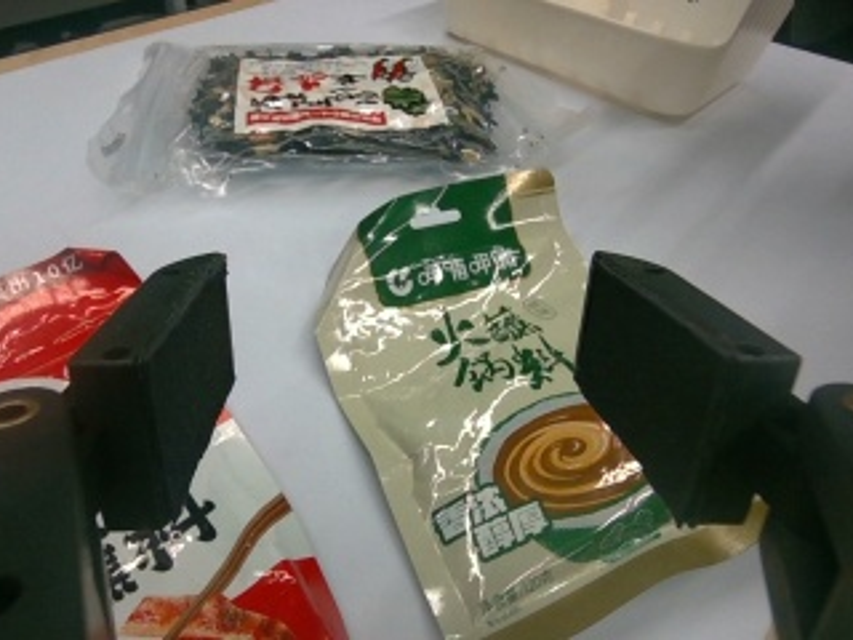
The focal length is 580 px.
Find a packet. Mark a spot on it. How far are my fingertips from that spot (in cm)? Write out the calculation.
Where the fingertips would meet: pixel (395, 295), depth: about 10.8 cm
Packet: pixel (542, 534), depth: about 17.4 cm
Forward = object depth - fingertip depth = 17.4 - 10.8 = 6.6 cm
Right of the fingertips: about 4.7 cm
Down from the fingertips: about 6.9 cm
Straight-line distance = sqrt(forward^2 + right^2 + down^2) = sqrt(6.6^2 + 4.7^2 + 6.9^2) = 10.6 cm
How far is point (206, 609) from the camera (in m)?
0.15
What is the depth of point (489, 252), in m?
0.26
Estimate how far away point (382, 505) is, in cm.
19.1
